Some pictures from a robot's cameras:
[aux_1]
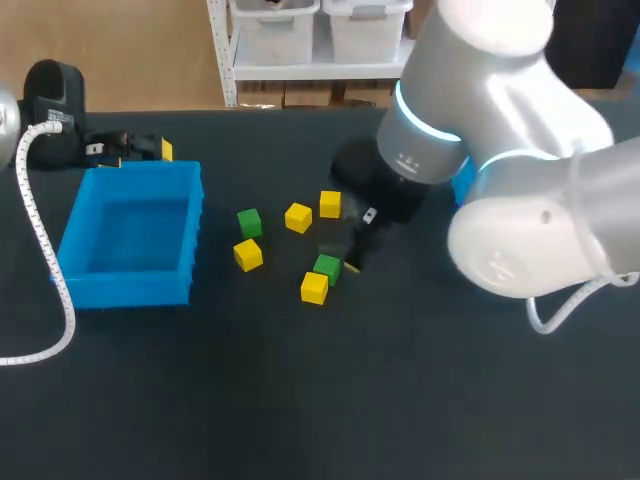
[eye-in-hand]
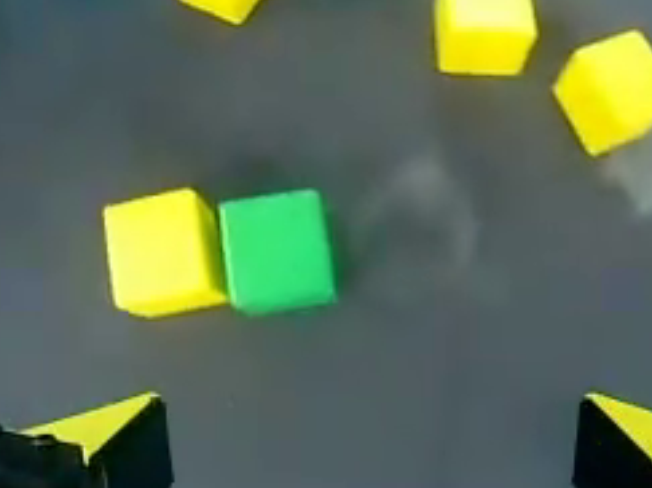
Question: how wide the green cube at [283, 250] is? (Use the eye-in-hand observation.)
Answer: 30 mm

